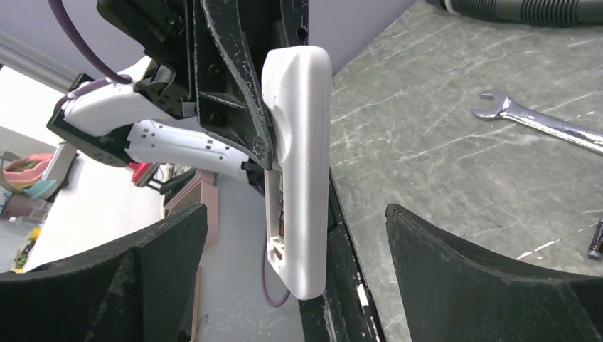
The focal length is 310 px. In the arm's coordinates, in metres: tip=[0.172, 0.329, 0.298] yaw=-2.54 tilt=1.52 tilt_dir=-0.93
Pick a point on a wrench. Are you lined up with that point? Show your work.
Wrench: pixel (505, 108)
Spot straight below the gripper: (297, 209)
Offset right in the image ≈ 0.101 m
Offset up in the image ≈ 0.221 m
Image right, in the arm's axes = (cos(yaw), sin(yaw)) = (cos(-2.54), sin(-2.54)) = (-0.824, -0.566)
Image up, in the arm's axes = (-sin(yaw), cos(yaw)) = (0.566, -0.824)
Move = offset right × image right + offset up × image up = 0.101 × (-0.824, -0.566) + 0.221 × (0.566, -0.824) = (0.042, -0.239) m
Goal = tip + move = (0.172, 0.329) + (0.042, -0.239) = (0.214, 0.090) m
Distance to move = √(0.042² + (-0.239)²) = 0.243 m
Lined up (within 0.02 m)? 0.243 ≥ 0.02, so no
